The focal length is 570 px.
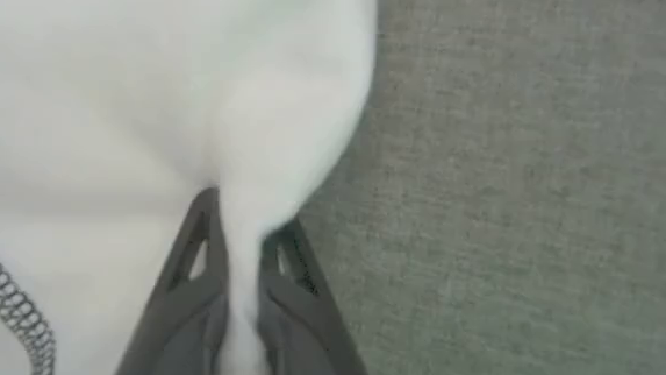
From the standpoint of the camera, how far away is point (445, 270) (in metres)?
0.113

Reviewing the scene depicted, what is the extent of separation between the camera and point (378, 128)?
0.117 metres

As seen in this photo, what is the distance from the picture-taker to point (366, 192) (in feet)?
0.381

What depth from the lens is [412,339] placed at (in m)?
0.113

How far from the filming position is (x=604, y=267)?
0.110 m

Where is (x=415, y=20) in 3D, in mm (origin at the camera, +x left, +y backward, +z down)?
(-16, -117, -33)

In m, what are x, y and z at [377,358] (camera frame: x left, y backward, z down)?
(-0.008, -0.114, 0.032)

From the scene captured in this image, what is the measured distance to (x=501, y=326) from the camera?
0.112 meters

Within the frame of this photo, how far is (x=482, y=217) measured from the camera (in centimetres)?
11.2

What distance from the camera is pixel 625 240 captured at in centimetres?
11.0

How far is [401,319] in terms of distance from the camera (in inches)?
4.48
